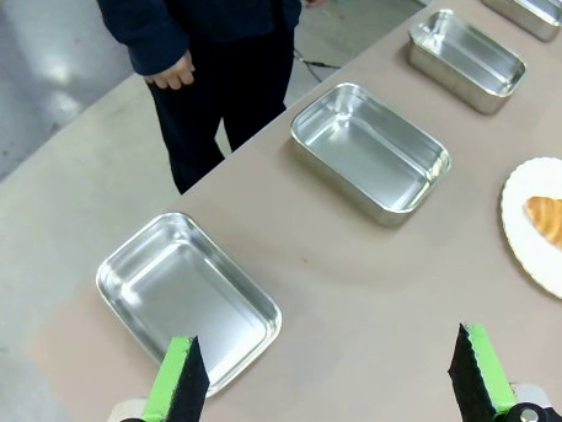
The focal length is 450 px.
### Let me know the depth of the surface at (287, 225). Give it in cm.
53.9 centimeters.

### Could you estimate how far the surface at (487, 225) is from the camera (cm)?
54.7 centimeters.

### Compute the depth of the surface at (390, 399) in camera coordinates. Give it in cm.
44.2 centimeters.

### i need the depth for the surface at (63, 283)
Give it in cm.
140.5 centimeters.

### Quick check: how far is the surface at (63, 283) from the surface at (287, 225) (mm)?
1175 millimeters.

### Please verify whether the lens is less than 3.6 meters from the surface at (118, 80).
Yes.

